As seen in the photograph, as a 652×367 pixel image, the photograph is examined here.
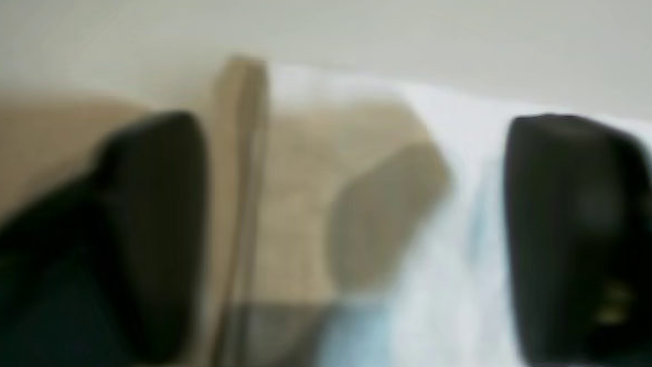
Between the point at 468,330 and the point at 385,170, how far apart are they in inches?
1.54

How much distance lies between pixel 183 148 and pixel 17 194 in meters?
0.04

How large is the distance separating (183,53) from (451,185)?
0.207 feet

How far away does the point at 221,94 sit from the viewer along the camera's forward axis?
0.12m

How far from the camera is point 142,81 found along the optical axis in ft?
0.41

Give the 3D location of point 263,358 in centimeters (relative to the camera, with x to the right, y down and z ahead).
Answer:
(-1.2, 3.5, 12.1)

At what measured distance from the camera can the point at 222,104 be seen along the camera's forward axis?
0.12 metres

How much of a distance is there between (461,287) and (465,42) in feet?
0.18

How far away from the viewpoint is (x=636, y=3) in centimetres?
14.2

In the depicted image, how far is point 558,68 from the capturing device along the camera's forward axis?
0.451 feet

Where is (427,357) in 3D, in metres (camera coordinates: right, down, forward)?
(0.022, 0.037, 0.126)

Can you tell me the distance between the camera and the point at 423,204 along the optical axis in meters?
0.13

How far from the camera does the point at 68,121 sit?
0.395ft

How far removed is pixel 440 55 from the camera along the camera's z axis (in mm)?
134

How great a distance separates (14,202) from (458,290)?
0.09 metres

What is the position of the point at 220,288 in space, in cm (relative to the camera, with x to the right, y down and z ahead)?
(-2.1, 2.1, 12.1)

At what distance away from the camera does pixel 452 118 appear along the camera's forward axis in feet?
0.43

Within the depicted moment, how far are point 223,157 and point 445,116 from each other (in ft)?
0.16
